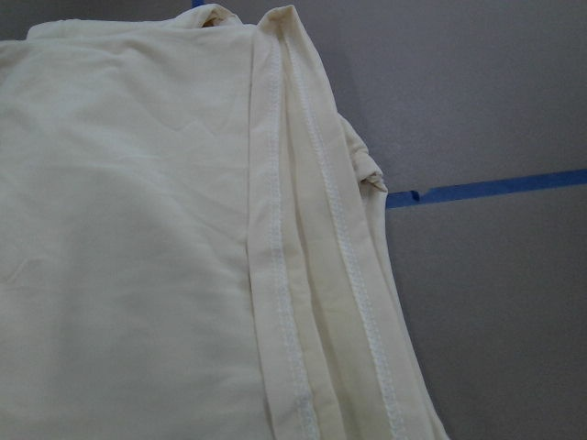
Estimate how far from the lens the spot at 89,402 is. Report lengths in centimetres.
20.4 centimeters.
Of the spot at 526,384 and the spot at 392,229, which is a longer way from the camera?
The spot at 392,229.
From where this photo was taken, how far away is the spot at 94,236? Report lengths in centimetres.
24.5 centimeters.
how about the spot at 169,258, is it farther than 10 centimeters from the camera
Yep.
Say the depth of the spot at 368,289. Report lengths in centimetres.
22.3 centimeters.
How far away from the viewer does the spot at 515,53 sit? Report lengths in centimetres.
30.9 centimeters.
